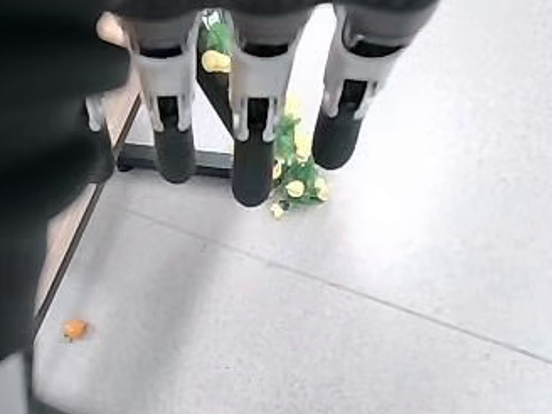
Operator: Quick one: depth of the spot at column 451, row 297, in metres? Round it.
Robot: I'd estimate 0.74 m.
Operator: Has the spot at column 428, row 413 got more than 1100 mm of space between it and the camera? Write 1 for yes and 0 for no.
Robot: 0
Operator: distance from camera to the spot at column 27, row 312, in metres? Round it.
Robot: 0.07 m, roughly.
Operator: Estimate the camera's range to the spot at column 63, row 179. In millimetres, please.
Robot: It's about 65 mm away.
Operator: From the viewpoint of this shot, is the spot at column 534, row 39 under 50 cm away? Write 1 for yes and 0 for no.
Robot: 0
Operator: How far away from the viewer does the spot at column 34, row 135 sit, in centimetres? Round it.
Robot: 6 cm, roughly.
